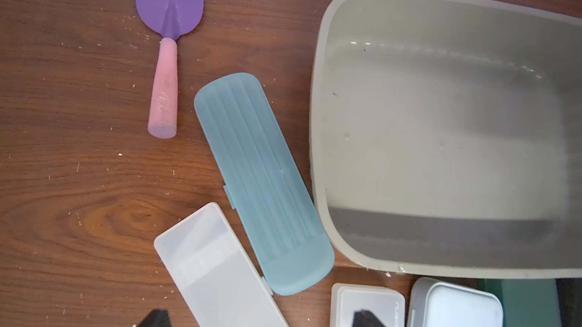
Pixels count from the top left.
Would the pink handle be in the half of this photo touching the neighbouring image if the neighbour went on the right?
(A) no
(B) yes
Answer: (A)
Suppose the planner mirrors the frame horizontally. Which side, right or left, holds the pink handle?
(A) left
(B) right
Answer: (B)
